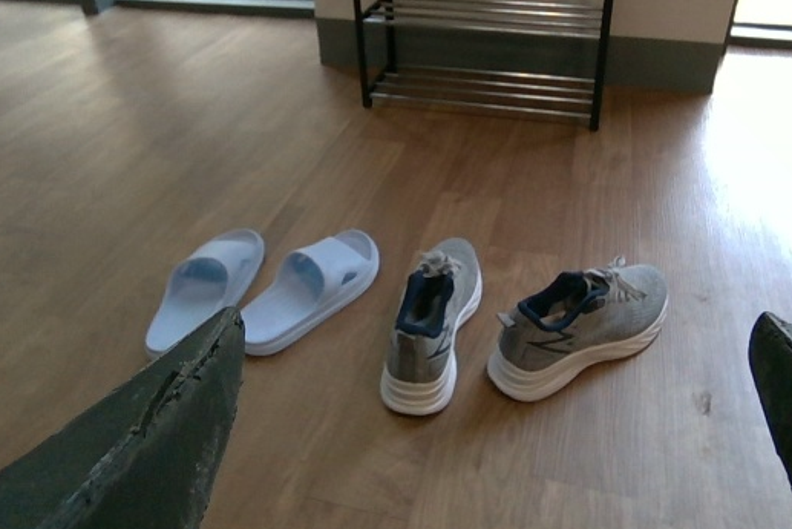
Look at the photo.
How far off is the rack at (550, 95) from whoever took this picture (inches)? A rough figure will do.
About 55 inches
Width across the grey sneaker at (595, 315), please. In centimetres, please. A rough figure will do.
About 10 centimetres
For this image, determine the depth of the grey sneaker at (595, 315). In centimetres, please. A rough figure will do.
About 69 centimetres
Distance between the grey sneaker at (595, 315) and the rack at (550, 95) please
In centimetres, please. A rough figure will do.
About 79 centimetres
